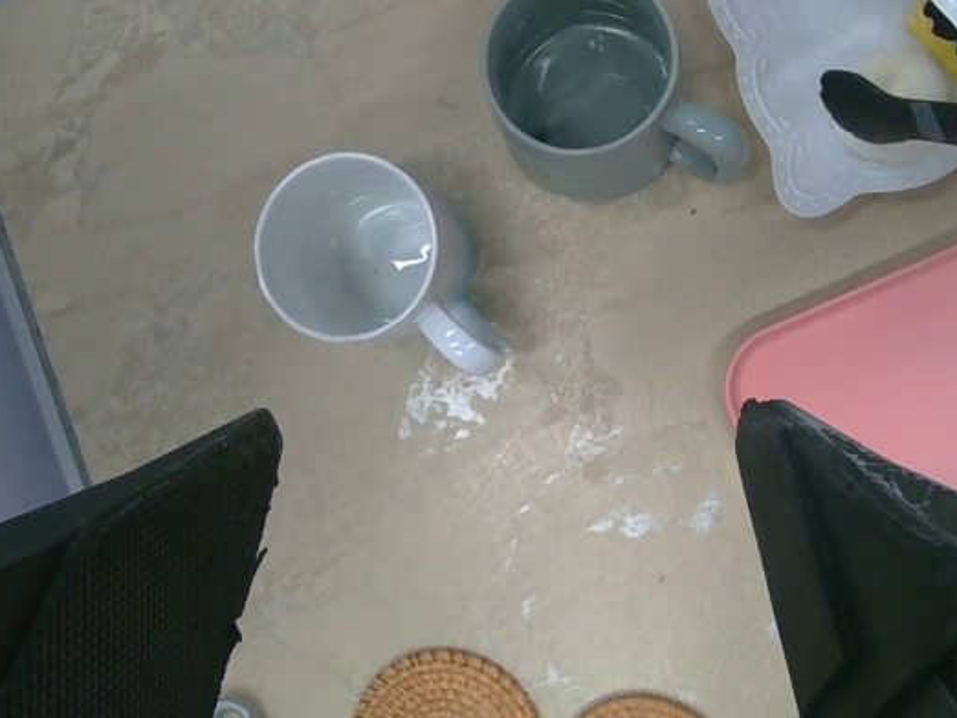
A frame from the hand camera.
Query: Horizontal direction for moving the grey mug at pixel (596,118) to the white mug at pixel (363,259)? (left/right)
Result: left
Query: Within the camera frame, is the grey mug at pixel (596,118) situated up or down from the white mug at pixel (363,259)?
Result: up
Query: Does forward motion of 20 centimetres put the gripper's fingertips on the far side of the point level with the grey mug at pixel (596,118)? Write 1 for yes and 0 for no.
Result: 0
